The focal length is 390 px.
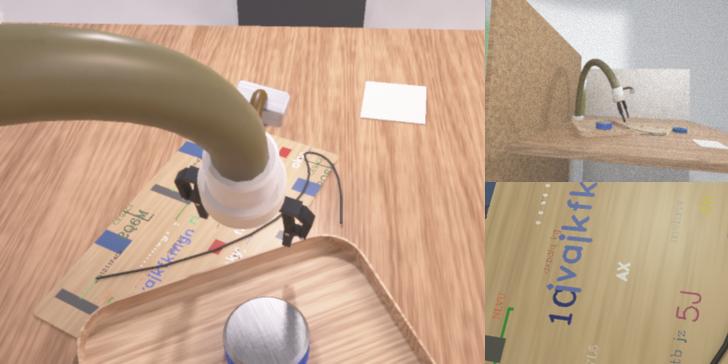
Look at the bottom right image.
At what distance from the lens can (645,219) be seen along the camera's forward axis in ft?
0.70

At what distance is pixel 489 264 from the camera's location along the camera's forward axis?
22.9 cm

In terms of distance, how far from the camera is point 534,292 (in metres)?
0.22

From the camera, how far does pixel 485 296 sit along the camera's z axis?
22.3 centimetres
